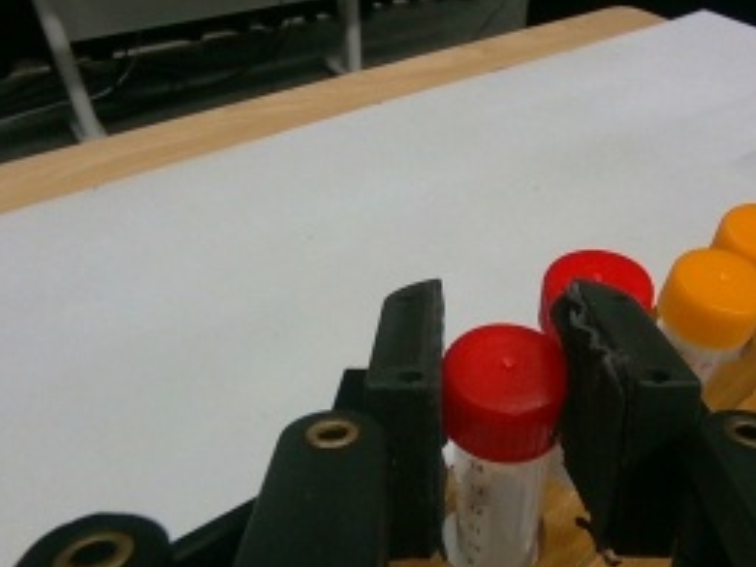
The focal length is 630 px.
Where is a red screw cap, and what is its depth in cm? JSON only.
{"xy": [501, 362], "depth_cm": 8.8}
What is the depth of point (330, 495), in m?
0.061
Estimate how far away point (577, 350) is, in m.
0.087
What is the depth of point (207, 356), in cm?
27.7
